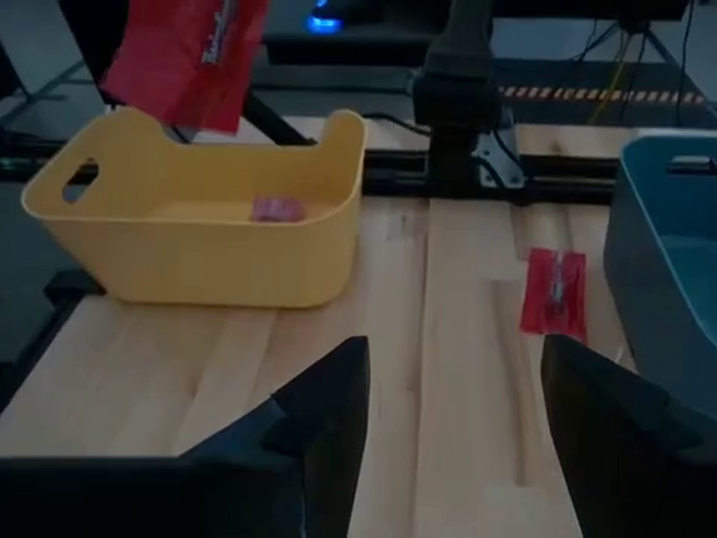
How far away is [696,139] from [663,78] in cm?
273.9

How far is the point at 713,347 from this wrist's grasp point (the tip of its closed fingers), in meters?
0.25

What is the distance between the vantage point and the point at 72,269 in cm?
51.3

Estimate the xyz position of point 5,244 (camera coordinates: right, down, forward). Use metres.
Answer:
(-1.288, -0.090, 1.867)

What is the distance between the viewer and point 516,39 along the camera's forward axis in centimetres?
283.5

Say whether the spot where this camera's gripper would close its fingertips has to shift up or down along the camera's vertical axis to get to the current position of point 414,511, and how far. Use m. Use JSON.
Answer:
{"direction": "down", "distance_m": 0.148}

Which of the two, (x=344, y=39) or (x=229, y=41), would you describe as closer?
(x=229, y=41)

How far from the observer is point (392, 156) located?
0.60 meters

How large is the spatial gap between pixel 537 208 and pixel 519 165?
59 mm

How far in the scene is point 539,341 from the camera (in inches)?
16.46

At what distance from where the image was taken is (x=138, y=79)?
0.18 meters

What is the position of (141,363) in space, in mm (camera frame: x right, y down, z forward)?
(-187, 82, 433)

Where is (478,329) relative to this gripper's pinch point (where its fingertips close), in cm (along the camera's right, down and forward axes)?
(9.0, 3.6, 32.5)

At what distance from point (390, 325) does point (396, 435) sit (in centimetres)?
10.7

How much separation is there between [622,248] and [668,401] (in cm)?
39.8

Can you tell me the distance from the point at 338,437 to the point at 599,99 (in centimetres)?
280.1

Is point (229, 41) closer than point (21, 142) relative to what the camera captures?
Yes

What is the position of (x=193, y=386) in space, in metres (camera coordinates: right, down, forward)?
(-0.136, 0.097, 0.413)

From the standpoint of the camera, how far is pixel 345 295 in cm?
47.4

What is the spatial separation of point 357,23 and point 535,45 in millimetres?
2485

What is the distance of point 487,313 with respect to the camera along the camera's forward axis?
446mm

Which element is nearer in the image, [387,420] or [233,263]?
[387,420]

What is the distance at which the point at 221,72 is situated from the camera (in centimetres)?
18.8

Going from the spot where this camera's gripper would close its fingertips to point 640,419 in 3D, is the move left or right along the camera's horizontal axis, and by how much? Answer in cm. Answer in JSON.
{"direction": "right", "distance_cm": 1.9}

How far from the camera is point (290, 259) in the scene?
0.40m

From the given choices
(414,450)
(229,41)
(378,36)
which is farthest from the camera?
(378,36)

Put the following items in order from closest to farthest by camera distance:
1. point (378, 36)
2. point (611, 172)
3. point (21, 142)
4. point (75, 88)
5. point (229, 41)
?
point (229, 41), point (611, 172), point (21, 142), point (378, 36), point (75, 88)
